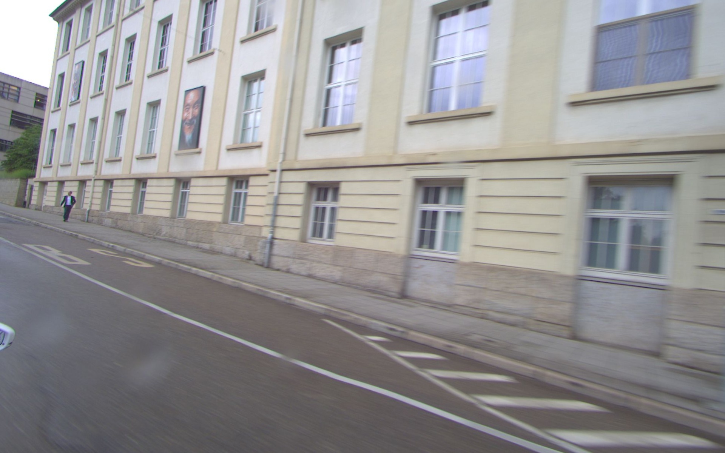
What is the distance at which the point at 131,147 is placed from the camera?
2227 cm

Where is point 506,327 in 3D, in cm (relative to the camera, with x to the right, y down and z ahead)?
(309, 189, 806)

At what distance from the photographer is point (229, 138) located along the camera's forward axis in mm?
16625

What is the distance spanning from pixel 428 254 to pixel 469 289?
1658 millimetres

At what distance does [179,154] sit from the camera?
1889 centimetres

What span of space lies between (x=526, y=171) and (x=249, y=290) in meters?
7.01

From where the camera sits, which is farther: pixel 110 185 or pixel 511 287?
pixel 110 185

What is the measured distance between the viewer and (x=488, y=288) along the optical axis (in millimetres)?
8599

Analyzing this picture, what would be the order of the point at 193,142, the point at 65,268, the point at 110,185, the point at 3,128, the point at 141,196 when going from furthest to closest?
the point at 3,128 → the point at 110,185 → the point at 141,196 → the point at 193,142 → the point at 65,268

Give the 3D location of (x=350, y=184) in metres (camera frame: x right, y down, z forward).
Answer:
(-0.41, -1.52, 11.36)

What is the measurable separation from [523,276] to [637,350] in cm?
238

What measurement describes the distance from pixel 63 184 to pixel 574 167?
3532 centimetres

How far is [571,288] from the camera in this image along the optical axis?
25.0 feet

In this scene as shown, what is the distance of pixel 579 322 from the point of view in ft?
25.5

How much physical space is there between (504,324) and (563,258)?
1.85 m

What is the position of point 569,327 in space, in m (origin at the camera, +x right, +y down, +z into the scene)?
(4.17, 1.77, 7.57)

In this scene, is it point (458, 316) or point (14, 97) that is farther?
point (14, 97)

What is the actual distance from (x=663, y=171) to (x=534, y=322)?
145 inches

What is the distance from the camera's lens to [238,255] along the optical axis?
15111mm

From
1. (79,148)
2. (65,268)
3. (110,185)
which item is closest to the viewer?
(65,268)

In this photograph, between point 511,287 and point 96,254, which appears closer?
point 511,287

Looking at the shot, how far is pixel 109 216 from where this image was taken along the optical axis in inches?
903

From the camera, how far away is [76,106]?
2900 centimetres
